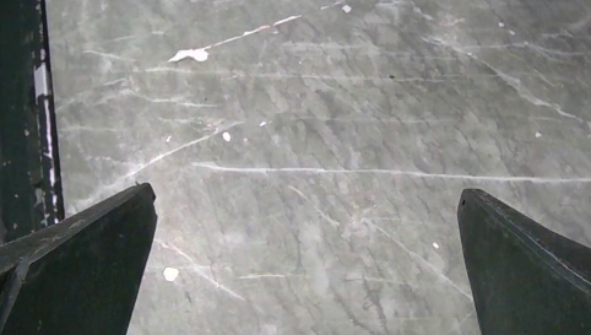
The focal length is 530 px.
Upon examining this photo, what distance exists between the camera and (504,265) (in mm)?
110

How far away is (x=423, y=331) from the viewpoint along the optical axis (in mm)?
335

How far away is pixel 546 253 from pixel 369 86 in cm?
31.6

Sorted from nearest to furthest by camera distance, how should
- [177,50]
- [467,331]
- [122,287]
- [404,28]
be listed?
[122,287] → [467,331] → [404,28] → [177,50]

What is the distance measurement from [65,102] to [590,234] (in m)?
0.408

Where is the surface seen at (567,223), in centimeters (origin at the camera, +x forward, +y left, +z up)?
(33.9, -17.7, -3.7)

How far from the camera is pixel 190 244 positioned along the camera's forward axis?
0.383m

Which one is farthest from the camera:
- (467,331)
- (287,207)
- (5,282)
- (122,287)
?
(287,207)

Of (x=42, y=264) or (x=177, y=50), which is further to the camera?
(x=177, y=50)

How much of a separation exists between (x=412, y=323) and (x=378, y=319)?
22 millimetres

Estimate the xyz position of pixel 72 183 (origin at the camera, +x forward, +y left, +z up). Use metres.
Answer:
(0.418, 0.170, -0.012)

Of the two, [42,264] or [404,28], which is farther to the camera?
[404,28]

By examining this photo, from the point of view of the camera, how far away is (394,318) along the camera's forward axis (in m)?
0.340

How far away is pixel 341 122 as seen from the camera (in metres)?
0.393

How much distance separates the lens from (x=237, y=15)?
17.50 inches

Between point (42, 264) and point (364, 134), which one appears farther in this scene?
point (364, 134)

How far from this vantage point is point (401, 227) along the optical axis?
35.9 cm

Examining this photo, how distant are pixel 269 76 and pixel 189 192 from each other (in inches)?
4.25

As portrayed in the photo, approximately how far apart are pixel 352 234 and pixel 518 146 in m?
0.130

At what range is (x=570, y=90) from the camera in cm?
36.8

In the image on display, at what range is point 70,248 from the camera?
0.348 ft

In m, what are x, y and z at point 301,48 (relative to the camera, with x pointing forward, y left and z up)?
(0.422, -0.005, 0.095)

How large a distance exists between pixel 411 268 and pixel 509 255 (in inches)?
9.78
